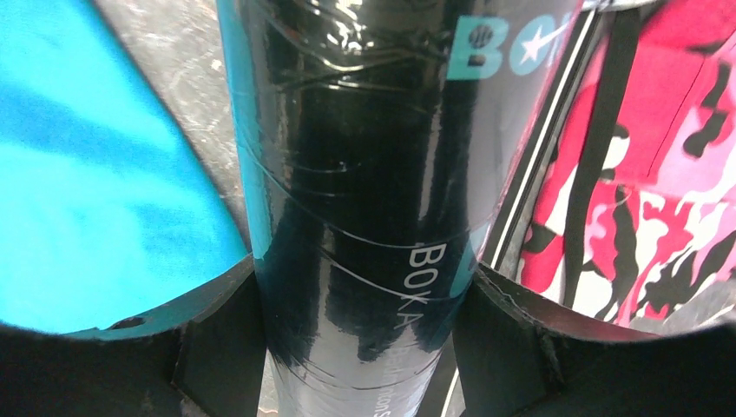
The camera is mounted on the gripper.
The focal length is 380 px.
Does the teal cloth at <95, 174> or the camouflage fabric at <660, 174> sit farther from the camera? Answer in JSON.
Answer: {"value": "camouflage fabric"}
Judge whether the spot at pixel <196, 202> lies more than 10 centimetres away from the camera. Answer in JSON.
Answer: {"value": true}
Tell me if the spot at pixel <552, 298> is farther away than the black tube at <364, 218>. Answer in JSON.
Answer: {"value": true}
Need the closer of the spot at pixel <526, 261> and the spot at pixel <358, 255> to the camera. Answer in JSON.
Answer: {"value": "spot at pixel <358, 255>"}
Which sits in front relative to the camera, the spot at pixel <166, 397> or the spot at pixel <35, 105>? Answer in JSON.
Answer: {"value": "spot at pixel <166, 397>"}
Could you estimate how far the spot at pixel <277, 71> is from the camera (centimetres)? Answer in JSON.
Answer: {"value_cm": 6}
